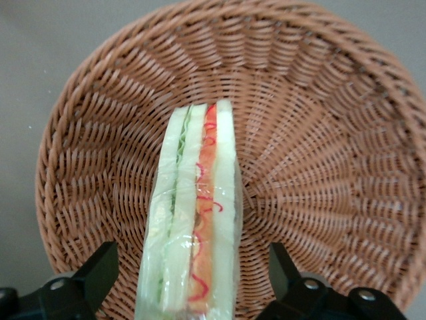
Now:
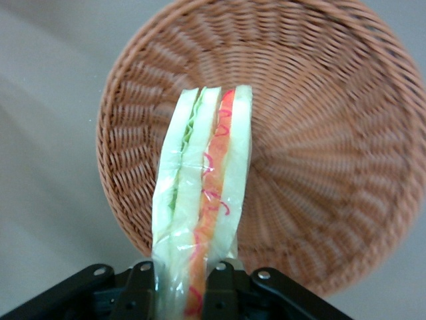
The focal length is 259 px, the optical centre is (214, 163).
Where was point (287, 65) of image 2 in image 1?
[293, 105]
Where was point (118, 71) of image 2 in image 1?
[83, 78]
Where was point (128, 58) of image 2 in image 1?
[100, 63]
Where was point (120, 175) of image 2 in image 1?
[66, 212]
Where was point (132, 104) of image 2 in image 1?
[95, 121]
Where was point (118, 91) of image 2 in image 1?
[80, 104]
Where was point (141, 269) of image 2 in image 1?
on the gripper
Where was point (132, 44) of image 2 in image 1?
[108, 46]
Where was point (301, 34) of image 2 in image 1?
[317, 76]
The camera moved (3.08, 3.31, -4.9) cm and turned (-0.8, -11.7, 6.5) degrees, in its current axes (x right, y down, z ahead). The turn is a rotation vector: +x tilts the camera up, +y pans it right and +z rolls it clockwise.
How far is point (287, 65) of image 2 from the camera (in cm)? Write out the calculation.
Same point in image 1: (293, 105)
Lens distortion: small
Without the rotation = (293, 105) rotated by (0.8, 11.7, -6.5) degrees = (348, 83)
Disparity in x = 348 - 287 = 61 px
Pixels from centre = 348 - 214 = 134 px
Depth = (focal length * move right - pixels from centre * move ahead) / disparity = (259 * 3.08 - 134 * (-4.9)) / 61 = (797.72 - (-656.6)) / 61 = 1454.32 / 61 = 23.8 cm
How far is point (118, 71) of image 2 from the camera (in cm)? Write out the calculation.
Same point in image 1: (83, 78)
Lens distortion: small
Without the rotation = (83, 78) rotated by (0.8, 11.7, -6.5) degrees = (135, 92)
Disparity in y = 92 - 71 = 21 px
Pixels from centre = 92 - 163 = -71 px
Depth = (focal length * move down - pixels from centre * move ahead) / disparity = (259 * 3.31 - (-71) * (-4.9)) / 21 = (857.29 - 347.9) / 21 = 509.39 / 21 = 24.3 cm
